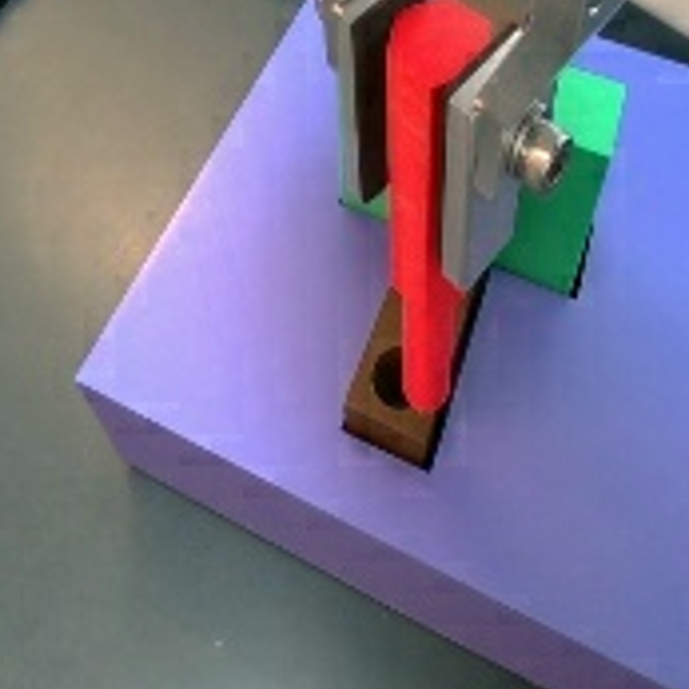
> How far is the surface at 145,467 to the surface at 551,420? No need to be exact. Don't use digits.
seventeen centimetres
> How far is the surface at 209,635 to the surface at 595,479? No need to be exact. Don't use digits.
fifteen centimetres
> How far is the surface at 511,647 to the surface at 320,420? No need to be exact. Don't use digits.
nine centimetres
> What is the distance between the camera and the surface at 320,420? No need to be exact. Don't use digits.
twenty-two centimetres
